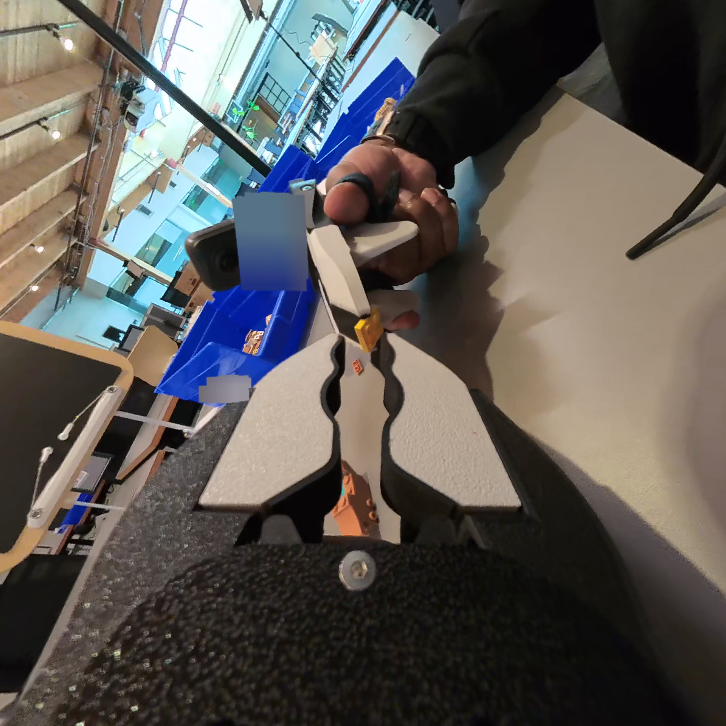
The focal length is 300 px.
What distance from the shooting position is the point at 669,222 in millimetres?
132

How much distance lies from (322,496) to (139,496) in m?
0.04

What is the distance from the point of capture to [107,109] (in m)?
4.46

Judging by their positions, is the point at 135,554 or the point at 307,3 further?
the point at 307,3

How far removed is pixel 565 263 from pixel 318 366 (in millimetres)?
157

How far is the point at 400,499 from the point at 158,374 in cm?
218.8

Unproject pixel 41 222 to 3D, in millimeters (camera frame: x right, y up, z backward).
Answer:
(-4974, 2175, -4717)

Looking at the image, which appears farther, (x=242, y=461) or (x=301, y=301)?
(x=301, y=301)

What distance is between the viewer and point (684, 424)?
10.9 centimetres

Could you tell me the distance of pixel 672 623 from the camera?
91 mm

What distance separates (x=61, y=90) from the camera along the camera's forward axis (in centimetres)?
372.3

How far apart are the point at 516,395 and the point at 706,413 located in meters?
0.07

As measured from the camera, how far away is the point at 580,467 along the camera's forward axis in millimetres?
125

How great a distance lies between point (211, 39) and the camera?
4401 millimetres

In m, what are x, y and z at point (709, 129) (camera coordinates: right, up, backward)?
(0.166, 0.112, -0.146)

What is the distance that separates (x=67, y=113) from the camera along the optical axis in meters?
4.20

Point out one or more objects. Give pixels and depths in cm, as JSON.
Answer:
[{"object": "orange brick assembly", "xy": [353, 507], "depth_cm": 18.2}, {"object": "grey tabletop", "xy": [589, 275], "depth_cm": 15.9}, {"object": "small orange plate", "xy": [356, 366], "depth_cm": 27.9}]

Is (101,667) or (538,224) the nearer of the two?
(101,667)
